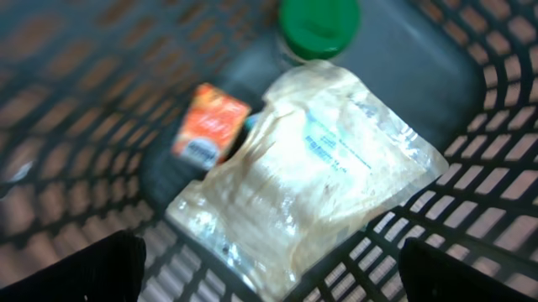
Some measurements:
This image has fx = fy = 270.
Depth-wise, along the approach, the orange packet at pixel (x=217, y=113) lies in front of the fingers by 19 centimeters.
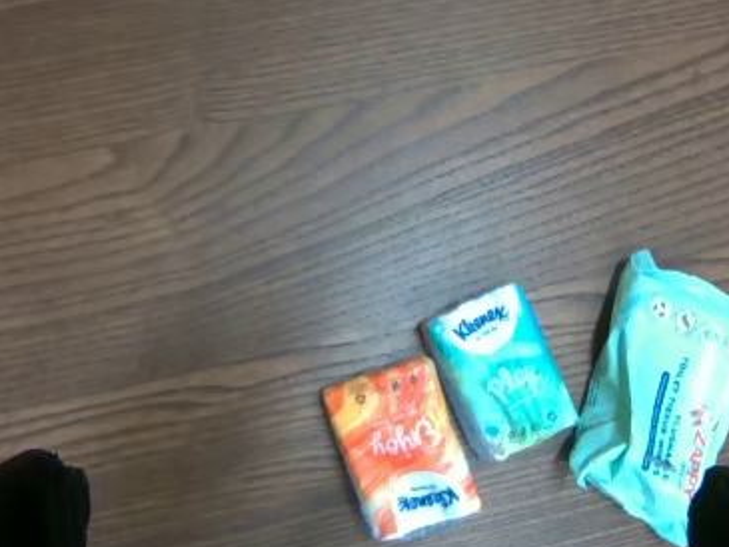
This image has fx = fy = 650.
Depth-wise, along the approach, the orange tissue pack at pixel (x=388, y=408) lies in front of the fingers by 16 centimeters.
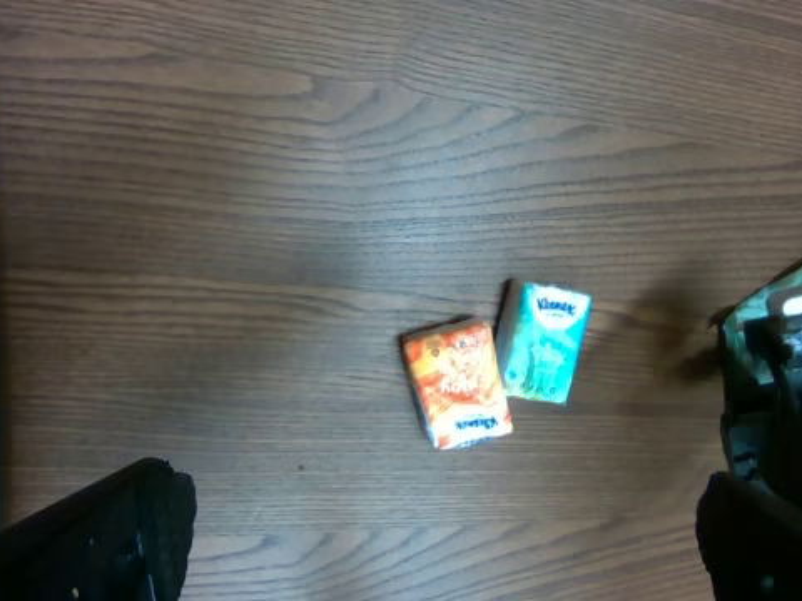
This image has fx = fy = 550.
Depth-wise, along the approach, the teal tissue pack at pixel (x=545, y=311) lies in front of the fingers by 23 centimeters.
